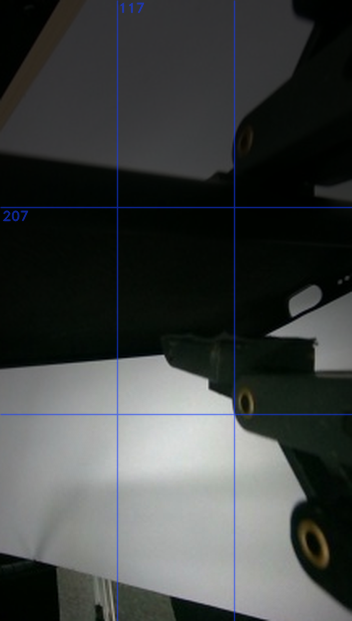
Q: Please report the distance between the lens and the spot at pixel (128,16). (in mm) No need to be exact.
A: about 293 mm
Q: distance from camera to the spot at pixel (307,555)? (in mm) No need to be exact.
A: about 59 mm
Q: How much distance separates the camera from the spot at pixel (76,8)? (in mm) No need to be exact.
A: about 390 mm
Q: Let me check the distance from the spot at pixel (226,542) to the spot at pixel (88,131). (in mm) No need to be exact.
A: about 336 mm
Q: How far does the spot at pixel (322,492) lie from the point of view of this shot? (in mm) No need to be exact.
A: about 61 mm
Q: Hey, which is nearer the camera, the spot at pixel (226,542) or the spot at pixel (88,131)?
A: the spot at pixel (226,542)
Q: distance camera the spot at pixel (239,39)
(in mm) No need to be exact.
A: about 216 mm
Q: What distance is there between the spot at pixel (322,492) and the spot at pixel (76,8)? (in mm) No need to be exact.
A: about 508 mm
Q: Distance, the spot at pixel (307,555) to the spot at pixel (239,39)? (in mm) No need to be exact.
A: about 260 mm
